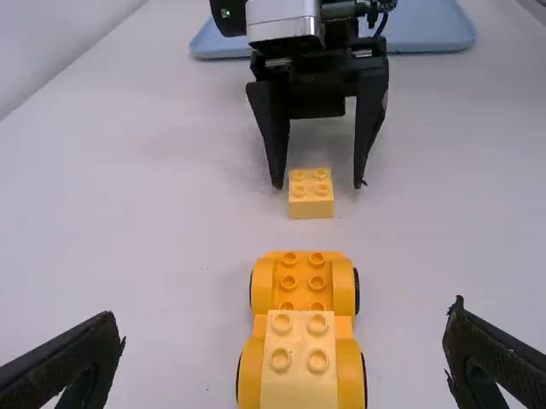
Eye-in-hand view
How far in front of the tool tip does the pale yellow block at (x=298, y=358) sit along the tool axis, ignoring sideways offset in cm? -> 3.2
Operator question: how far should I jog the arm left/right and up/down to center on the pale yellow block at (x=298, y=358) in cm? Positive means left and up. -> (-0.7, -5.1)
